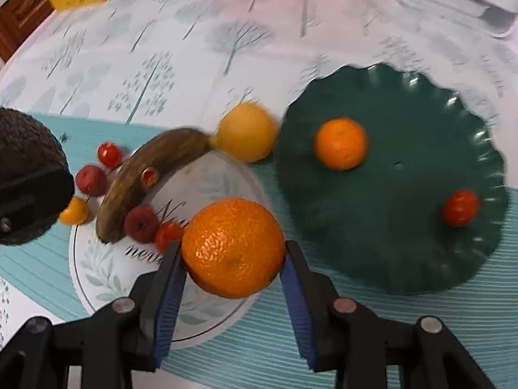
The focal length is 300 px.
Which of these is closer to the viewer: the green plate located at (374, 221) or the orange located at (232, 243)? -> The orange is closer to the camera.
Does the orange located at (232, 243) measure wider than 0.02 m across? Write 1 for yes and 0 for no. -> 1
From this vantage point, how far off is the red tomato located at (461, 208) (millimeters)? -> 197 mm, roughly.
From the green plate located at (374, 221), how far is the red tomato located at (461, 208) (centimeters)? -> Around 8.1 cm.
